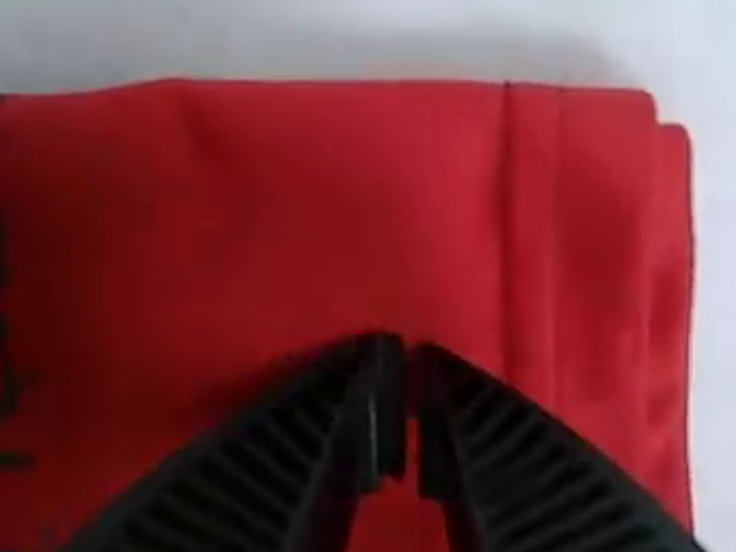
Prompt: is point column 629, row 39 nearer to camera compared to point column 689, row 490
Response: yes

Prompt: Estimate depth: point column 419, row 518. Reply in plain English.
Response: It's about 5.4 inches away.

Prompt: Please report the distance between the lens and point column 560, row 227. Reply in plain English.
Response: It's 4.9 inches away.

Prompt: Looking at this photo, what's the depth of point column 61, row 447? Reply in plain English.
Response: I'd say 5.3 inches.

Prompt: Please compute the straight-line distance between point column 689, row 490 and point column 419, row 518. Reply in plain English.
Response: I get 1.6 inches.

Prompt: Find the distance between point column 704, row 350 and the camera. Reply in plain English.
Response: Looks like 5.5 inches.

